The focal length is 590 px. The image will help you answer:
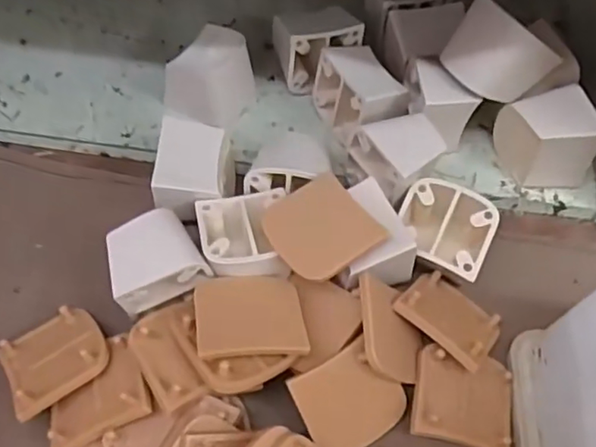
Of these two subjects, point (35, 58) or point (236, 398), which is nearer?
point (236, 398)

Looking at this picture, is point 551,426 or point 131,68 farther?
point 131,68

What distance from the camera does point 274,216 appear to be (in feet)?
1.033

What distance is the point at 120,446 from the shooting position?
11.04 inches

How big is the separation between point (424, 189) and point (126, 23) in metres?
0.261

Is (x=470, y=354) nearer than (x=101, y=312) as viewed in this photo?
Yes

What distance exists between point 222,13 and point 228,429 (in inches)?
12.44

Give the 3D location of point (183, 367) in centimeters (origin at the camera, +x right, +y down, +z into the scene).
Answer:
(-5.5, 7.0, 28.3)

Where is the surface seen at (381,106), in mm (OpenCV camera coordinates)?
(51, -71, 358)

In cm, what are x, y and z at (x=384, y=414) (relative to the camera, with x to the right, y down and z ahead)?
(4.4, 9.8, 30.0)

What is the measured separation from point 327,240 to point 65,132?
19.8cm

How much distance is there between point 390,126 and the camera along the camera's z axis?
0.332m

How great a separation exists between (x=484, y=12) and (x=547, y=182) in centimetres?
11.3

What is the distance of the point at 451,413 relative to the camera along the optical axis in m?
0.300

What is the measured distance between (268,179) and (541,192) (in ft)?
0.575

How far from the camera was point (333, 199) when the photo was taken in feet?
1.036

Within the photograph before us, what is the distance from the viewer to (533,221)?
375mm

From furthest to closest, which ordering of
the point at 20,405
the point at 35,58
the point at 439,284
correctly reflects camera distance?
the point at 35,58 → the point at 439,284 → the point at 20,405

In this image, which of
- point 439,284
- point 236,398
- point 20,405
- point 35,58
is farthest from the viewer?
point 35,58

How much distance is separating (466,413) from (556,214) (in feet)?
0.492

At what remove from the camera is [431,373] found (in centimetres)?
30.4

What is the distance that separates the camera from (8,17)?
17.16 inches

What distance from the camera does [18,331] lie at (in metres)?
0.322
